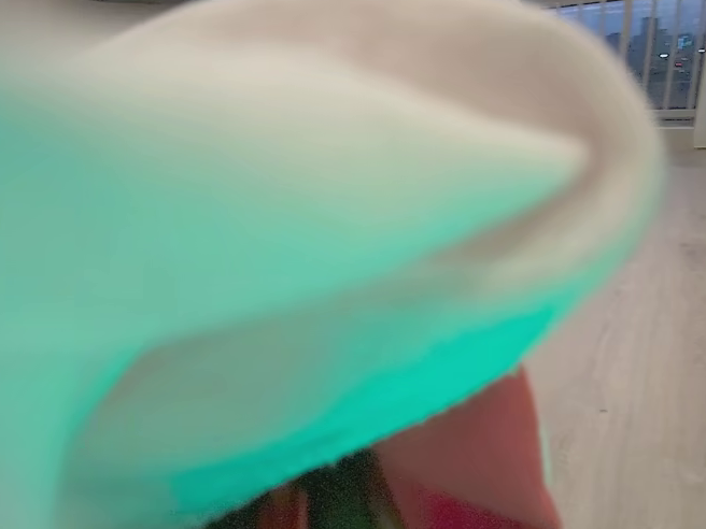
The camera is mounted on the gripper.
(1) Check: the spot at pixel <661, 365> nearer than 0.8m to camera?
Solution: no
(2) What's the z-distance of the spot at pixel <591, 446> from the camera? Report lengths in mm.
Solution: That's 956mm.
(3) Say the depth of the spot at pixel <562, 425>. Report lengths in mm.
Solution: Its depth is about 1005mm.
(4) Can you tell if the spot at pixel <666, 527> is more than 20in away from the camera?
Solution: yes
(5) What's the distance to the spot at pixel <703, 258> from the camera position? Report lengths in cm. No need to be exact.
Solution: It's about 175cm away.
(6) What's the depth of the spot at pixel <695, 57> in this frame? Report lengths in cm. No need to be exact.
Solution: The depth is 340cm.
